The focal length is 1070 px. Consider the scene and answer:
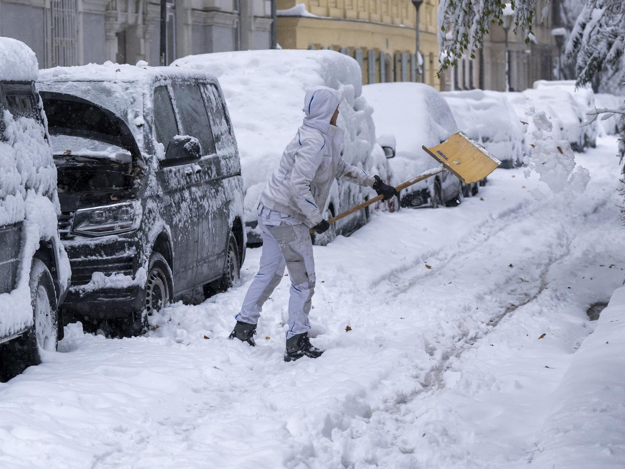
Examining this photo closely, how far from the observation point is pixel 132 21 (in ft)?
83.7

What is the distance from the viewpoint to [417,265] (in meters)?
11.9

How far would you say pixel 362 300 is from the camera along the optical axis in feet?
31.0

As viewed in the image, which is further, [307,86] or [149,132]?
[307,86]

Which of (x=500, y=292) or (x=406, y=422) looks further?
(x=500, y=292)

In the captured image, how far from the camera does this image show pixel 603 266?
11624mm

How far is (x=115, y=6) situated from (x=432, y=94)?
10143 millimetres

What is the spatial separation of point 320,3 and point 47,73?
3286cm

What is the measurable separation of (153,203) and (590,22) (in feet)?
25.2

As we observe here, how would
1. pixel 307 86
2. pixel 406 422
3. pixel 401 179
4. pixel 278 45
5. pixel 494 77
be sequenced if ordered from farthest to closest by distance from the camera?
pixel 494 77 → pixel 278 45 → pixel 401 179 → pixel 307 86 → pixel 406 422

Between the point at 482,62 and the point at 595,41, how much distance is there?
1331 inches

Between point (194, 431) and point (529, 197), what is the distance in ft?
46.1

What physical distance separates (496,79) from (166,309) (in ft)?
196

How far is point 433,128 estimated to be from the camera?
1641 cm

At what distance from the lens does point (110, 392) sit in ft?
19.6

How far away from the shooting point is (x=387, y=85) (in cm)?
1744

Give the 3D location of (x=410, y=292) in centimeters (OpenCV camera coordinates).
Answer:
(92, 55, 1003)

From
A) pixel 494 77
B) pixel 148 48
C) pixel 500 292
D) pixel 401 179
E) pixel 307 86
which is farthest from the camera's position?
pixel 494 77

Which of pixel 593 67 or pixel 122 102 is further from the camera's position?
pixel 593 67

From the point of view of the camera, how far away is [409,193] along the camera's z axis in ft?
51.6

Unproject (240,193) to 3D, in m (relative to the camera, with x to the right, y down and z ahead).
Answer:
(-0.66, -0.38, 9.79)

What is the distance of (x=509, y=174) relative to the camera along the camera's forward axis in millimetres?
23014

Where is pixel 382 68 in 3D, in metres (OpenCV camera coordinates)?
(3.03, -7.20, 46.34)
